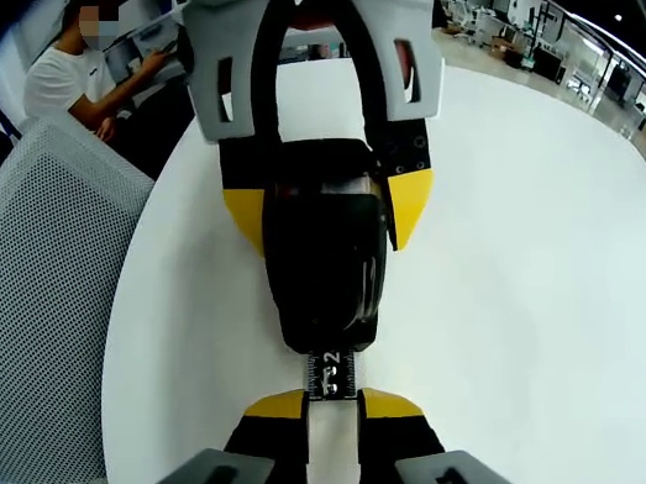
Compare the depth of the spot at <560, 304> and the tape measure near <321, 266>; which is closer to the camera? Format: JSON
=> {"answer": "tape measure near <321, 266>"}
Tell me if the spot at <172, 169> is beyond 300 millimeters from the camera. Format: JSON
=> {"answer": false}
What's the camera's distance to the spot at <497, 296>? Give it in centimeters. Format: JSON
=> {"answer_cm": 14.0}
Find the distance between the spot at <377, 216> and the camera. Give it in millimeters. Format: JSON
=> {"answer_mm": 82}
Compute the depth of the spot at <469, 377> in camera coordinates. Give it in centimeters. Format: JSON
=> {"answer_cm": 11.6}
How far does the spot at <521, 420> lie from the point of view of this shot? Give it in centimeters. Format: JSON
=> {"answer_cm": 9.5}
